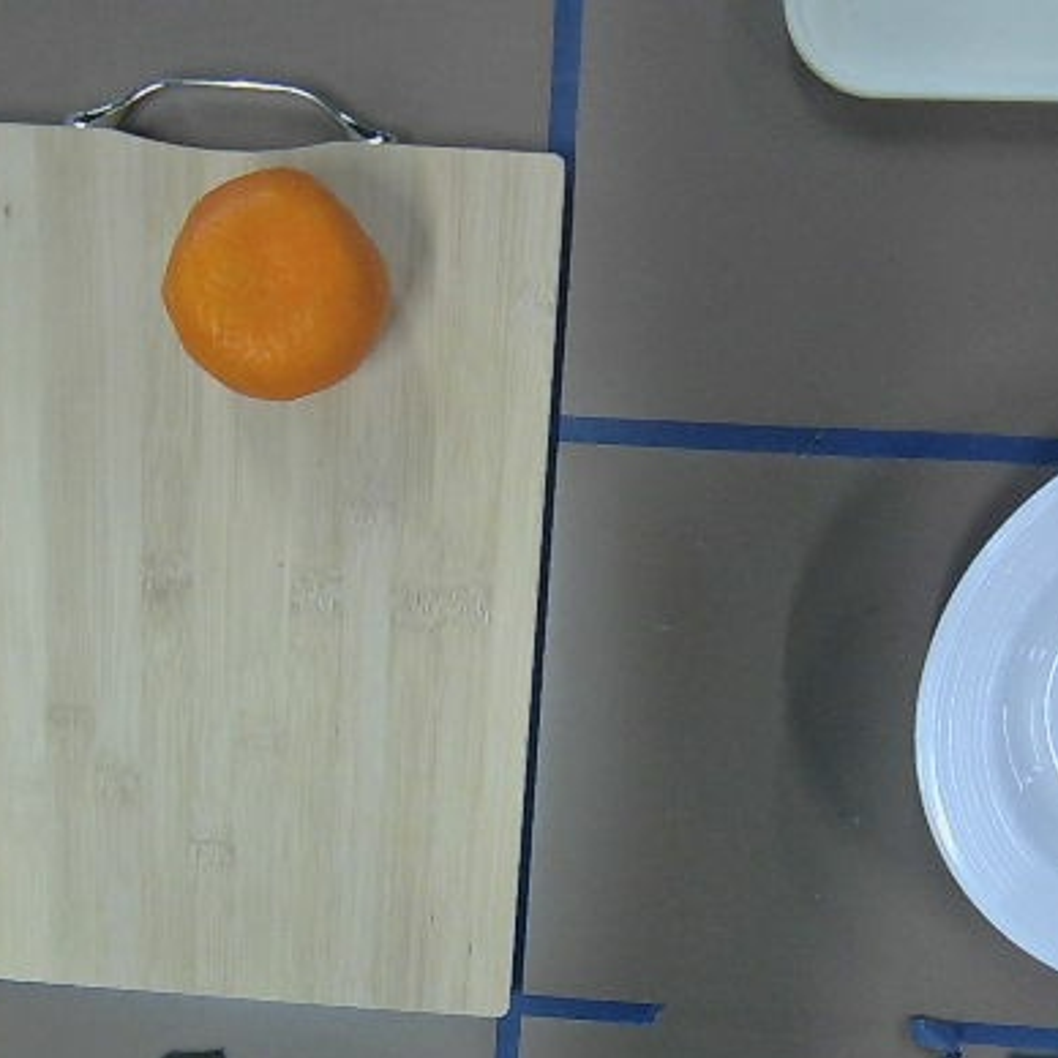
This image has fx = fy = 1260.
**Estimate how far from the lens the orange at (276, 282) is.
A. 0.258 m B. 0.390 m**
B.

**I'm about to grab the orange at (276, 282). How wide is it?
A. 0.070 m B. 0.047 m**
A.

